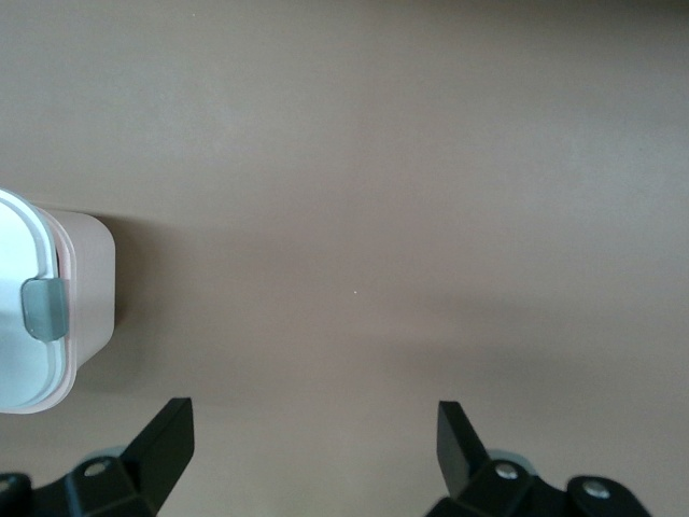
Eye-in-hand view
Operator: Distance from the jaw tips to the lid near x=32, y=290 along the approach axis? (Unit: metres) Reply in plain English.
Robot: The approach depth from the fingertips to the lid near x=32, y=290 is about 0.261 m.
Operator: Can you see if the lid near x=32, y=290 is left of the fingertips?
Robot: Yep.
